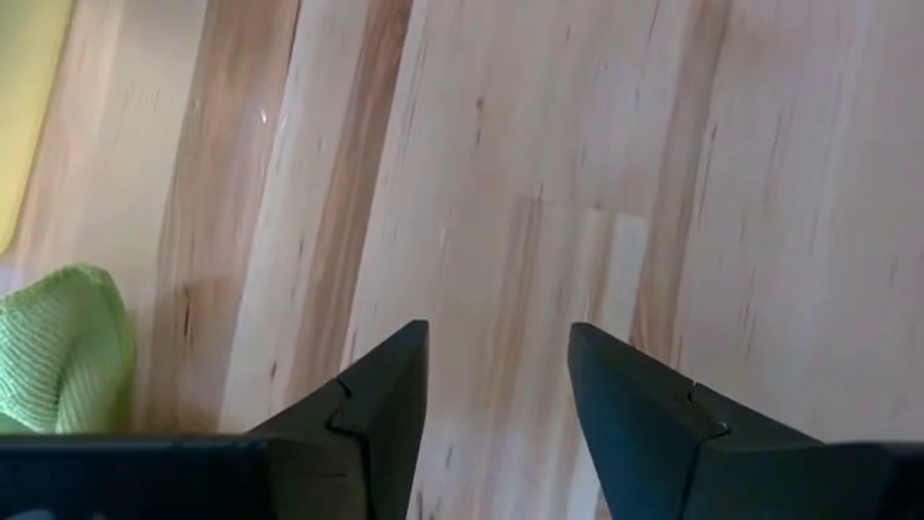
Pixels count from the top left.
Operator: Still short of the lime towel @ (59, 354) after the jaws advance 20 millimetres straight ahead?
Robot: yes
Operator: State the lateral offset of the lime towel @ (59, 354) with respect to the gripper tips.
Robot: 148 millimetres to the left to line up with the lime towel @ (59, 354).
